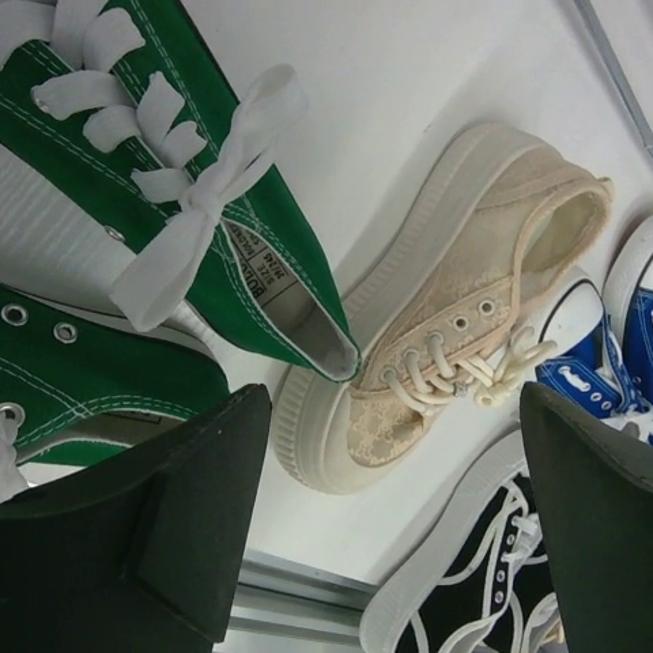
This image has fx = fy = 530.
- end effector lateral offset to the blue sneaker at (652,319) (millimeters): right 229
- the green sneaker at (112,98) left-right relation to gripper: left
- the beige sneaker at (505,216) sideways distance from gripper (millimeters): right 59
- remaining stroke from the jaw tips to the beige sneaker at (505,216) (millimeters): 143
- the green sneaker at (112,98) along-axis offset from the fingertips (millimeters): 71
